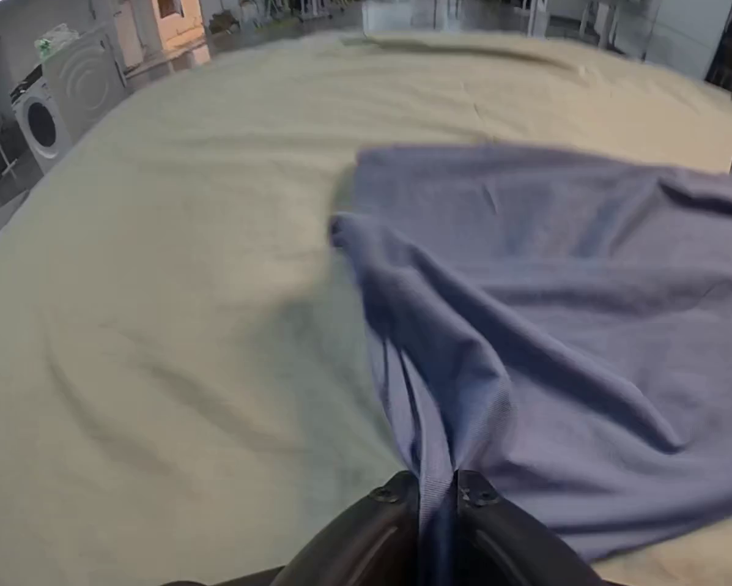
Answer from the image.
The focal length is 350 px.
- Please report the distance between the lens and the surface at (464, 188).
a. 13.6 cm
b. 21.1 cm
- b
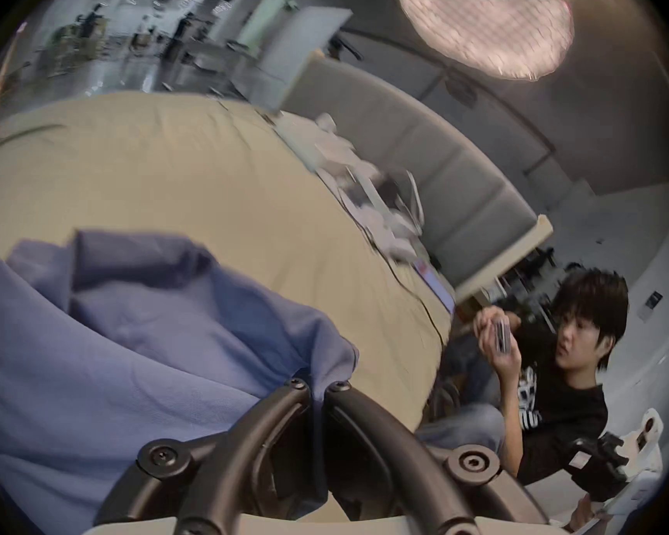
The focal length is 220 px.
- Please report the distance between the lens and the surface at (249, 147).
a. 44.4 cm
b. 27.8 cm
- a
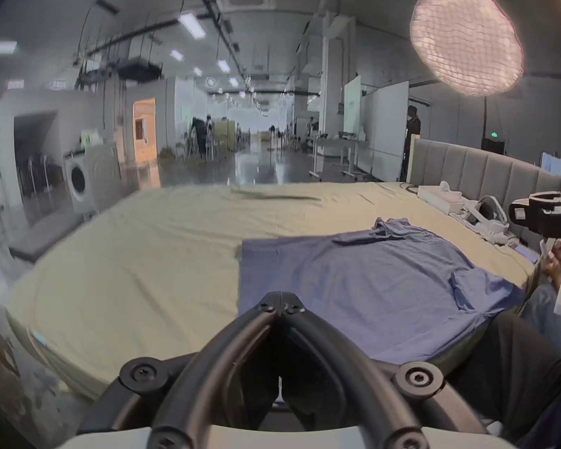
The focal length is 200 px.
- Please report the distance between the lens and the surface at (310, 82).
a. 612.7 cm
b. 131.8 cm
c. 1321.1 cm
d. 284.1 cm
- a
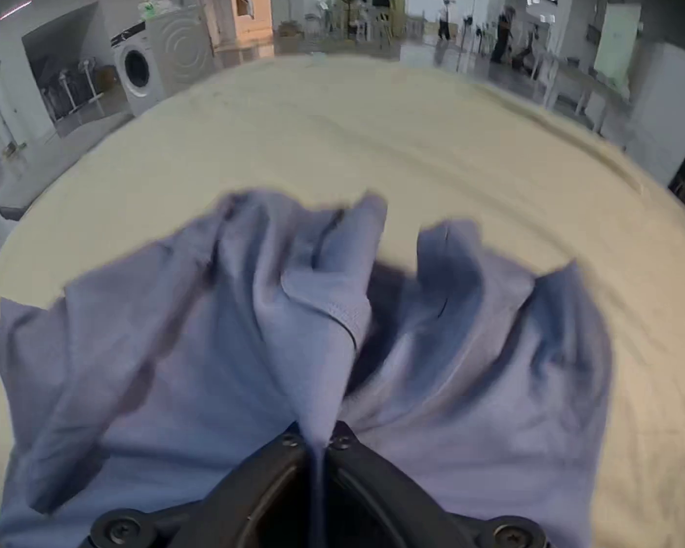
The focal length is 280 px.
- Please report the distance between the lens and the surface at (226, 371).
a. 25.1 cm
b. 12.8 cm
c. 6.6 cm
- b
